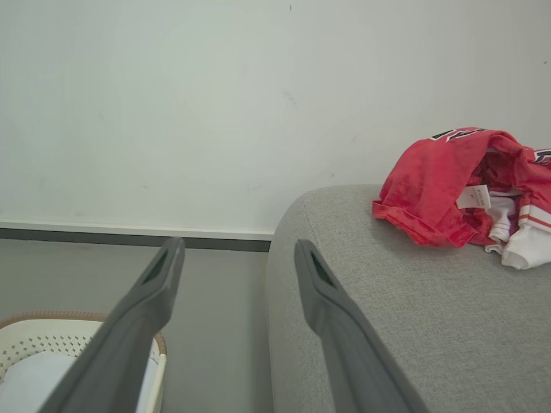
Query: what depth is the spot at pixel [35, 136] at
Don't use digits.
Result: Sixty-two centimetres
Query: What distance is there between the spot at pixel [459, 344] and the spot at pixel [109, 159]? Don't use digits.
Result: Seventy-five centimetres
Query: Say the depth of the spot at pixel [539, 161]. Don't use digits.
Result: Thirty-one centimetres
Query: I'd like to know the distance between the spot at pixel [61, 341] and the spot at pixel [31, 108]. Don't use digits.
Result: Fifty-three centimetres
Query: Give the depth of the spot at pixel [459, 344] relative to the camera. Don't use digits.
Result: Twenty-two centimetres
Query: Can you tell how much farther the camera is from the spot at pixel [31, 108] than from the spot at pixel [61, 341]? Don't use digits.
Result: Seventeen centimetres
